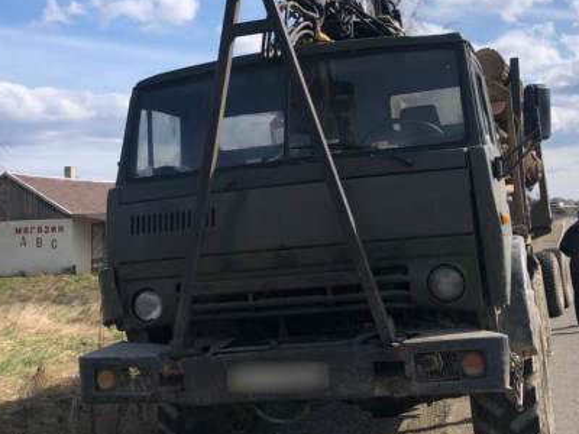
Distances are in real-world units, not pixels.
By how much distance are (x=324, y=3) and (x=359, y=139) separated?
1410mm

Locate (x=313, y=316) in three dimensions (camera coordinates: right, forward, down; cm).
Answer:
(14, 435, 57)

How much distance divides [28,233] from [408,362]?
38.0m

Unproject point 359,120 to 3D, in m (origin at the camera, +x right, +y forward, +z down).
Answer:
(0.42, 4.35, -0.57)

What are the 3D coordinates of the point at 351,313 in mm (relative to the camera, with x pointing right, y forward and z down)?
(354, 4275, 545)

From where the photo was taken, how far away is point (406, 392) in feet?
12.3

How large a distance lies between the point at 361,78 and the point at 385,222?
0.96m

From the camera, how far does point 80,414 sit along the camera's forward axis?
639 centimetres

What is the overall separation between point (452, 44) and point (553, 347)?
558 cm

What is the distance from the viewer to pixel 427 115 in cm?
432

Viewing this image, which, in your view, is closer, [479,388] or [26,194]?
[479,388]

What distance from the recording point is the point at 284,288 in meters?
4.14

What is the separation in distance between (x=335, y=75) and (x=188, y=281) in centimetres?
151

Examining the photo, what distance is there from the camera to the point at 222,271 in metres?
4.25

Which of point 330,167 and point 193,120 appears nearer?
point 330,167

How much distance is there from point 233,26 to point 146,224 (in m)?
1.33

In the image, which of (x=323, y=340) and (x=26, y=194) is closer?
(x=323, y=340)

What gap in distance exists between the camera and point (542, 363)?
4.71 metres

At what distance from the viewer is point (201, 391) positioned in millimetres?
3966

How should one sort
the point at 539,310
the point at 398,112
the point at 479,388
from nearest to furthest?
the point at 479,388, the point at 398,112, the point at 539,310

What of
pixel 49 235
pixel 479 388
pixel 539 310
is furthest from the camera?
pixel 49 235

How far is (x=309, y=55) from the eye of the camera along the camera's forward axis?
448cm

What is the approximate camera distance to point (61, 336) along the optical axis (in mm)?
11868
